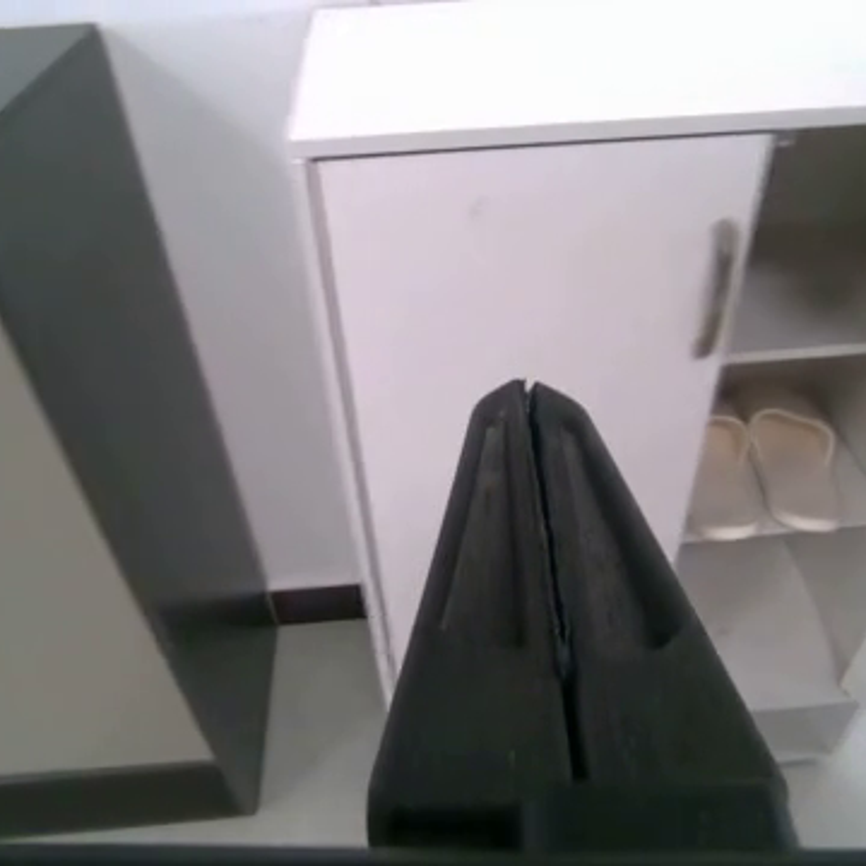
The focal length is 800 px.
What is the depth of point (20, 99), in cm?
46.2
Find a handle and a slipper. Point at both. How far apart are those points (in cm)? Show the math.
Handle: at (725, 232), depth ≈ 43.9 cm
Slipper: at (790, 431), depth ≈ 80.3 cm
Offset in the image plane ≈ 21.5 cm
Depth offset = 80.3 - 43.9 = 36.4 cm
Straight-line distance = sqrt(offset in the image plane^2 + depth offset^2) = sqrt(21.5^2 + 36.4^2) = 42.3 cm
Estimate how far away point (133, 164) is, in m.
0.640
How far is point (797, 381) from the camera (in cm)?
87.8
